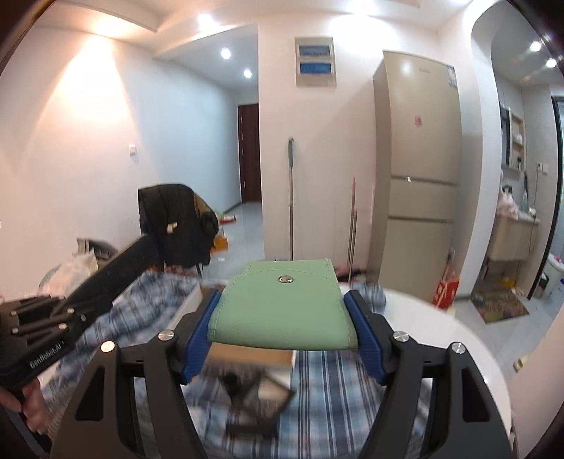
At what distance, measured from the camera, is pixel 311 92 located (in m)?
1.454

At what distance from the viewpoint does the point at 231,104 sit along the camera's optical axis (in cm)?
375.4

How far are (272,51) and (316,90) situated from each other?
0.557 m

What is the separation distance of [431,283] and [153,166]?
2872 mm

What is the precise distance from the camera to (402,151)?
106.2 centimetres

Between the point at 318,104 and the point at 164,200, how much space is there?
141.3cm

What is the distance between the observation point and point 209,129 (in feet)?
10.189

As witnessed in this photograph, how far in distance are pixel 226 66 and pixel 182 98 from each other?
0.824 metres

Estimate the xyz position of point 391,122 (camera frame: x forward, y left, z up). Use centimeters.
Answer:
(102.3, -64.3, 66.4)

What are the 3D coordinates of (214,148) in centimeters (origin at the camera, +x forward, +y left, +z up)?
(334.9, 113.6, 148.9)

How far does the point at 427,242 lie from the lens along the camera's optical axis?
1.208m

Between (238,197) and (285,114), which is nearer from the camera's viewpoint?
(285,114)

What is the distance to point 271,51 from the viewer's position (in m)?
1.361

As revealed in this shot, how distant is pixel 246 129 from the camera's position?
13.617ft

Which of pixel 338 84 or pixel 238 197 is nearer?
pixel 338 84

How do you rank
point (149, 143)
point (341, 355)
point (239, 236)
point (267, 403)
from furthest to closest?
point (239, 236)
point (149, 143)
point (341, 355)
point (267, 403)

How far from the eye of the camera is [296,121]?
157.2 centimetres
